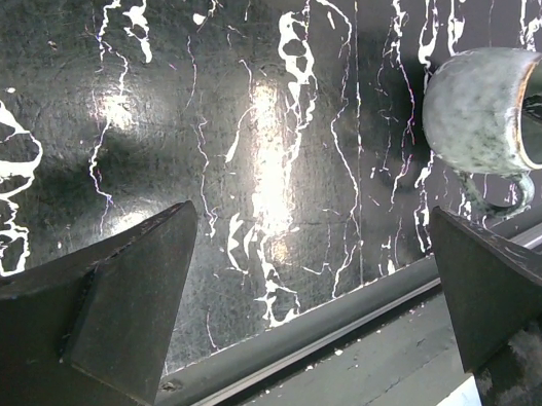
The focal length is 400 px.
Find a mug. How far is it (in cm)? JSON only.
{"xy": [477, 131], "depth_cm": 27.6}
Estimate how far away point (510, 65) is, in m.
0.270
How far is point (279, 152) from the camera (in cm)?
25.3
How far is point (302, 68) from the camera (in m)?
0.255
